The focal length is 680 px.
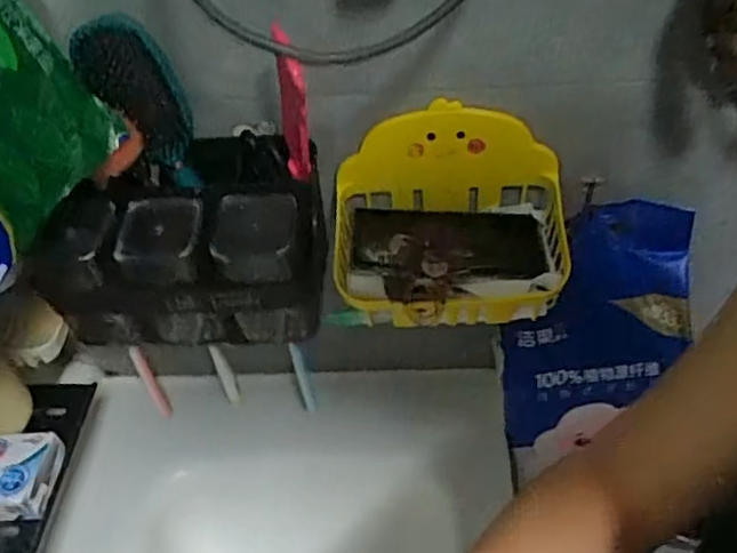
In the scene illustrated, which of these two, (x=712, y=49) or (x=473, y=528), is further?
(x=473, y=528)

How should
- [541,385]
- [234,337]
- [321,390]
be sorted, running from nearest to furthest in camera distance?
[234,337]
[541,385]
[321,390]

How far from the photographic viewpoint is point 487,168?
585 mm

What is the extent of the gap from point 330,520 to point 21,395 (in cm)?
33.2

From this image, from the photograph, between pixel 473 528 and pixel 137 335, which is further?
pixel 473 528

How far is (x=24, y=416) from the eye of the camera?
1.978 ft

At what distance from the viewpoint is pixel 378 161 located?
584mm

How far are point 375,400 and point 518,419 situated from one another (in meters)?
0.164

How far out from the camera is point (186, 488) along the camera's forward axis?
0.710 meters

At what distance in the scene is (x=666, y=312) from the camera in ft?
2.102

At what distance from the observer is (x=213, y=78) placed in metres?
0.528

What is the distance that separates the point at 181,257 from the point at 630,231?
390mm

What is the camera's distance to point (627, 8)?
495mm

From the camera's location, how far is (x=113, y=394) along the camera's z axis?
764 mm

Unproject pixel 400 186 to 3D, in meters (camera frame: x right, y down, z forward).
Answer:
(0.028, -0.079, 0.600)

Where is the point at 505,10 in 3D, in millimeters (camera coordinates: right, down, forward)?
(99, -193, 497)

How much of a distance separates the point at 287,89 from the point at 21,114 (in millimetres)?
171

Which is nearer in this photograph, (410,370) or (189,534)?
(189,534)

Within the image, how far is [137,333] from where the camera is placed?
22.37 inches

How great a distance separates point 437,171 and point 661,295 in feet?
0.798

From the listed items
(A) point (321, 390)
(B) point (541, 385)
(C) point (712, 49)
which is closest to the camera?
(C) point (712, 49)

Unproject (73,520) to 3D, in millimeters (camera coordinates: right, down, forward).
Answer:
(-291, 240, 675)

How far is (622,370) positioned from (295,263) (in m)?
0.350
